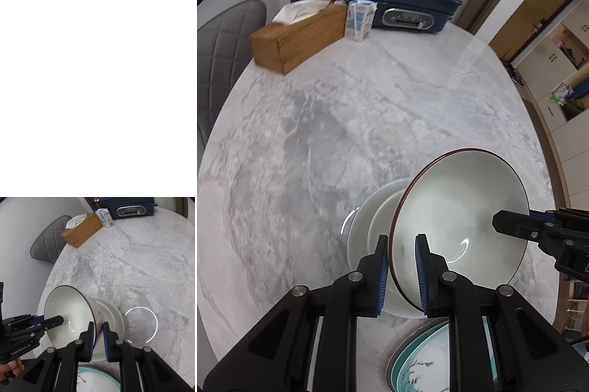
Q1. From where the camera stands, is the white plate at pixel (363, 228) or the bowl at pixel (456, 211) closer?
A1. The bowl.

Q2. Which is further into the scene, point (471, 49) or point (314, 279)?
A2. Point (471, 49).

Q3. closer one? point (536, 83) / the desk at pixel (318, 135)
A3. The desk at pixel (318, 135).

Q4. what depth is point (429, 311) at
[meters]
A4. 0.066 meters.

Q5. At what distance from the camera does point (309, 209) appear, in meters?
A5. 0.261 meters.

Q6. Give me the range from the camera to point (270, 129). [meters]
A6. 0.283 meters.

